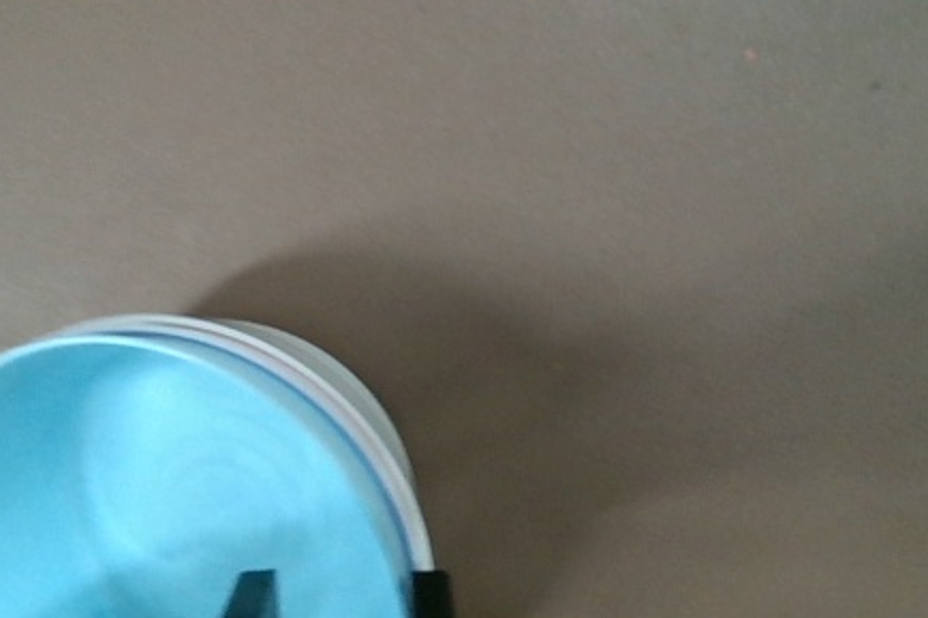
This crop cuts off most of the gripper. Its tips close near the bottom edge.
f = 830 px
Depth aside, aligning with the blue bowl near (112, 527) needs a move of 5.8 centimeters left and 0.4 centimeters up.
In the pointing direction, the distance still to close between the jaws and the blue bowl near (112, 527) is 3.9 centimeters.
